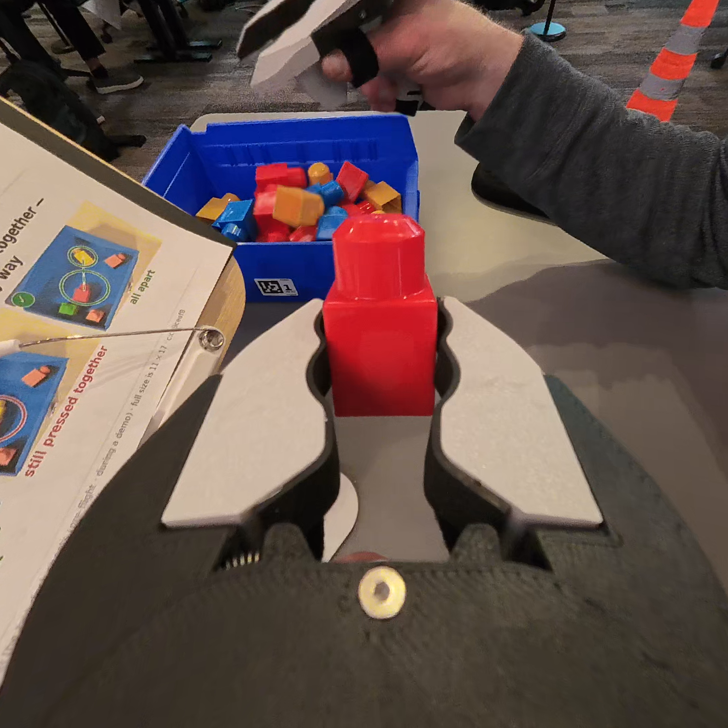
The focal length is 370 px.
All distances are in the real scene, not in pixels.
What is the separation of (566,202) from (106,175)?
1.158ft

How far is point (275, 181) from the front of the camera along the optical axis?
0.44 metres

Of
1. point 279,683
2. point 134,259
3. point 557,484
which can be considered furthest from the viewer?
point 134,259

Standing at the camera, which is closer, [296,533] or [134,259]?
[296,533]

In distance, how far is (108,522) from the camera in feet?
0.22

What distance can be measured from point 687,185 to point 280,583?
0.41m

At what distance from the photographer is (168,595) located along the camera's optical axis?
57 millimetres

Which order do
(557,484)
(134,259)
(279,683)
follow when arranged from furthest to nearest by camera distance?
(134,259)
(557,484)
(279,683)

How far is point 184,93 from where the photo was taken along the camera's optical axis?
2.27 m

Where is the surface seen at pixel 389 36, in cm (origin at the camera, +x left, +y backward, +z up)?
(-1.9, -24.7, 23.8)

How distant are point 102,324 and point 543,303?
379 millimetres

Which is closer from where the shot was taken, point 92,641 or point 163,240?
point 92,641

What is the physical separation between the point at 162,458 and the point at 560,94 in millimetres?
368

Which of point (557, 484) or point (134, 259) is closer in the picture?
point (557, 484)

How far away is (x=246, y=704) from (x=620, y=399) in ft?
1.23

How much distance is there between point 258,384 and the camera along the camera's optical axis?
9.1cm

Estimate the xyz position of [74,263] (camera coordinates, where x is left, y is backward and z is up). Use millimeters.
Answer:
(134, -179, 49)

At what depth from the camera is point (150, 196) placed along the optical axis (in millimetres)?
208

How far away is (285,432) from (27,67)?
2.55 meters

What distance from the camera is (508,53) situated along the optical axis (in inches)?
10.31

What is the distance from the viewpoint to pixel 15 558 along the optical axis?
14.4 cm

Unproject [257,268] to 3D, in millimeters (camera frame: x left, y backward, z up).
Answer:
(103, -367, 98)

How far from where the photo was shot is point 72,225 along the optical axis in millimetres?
181
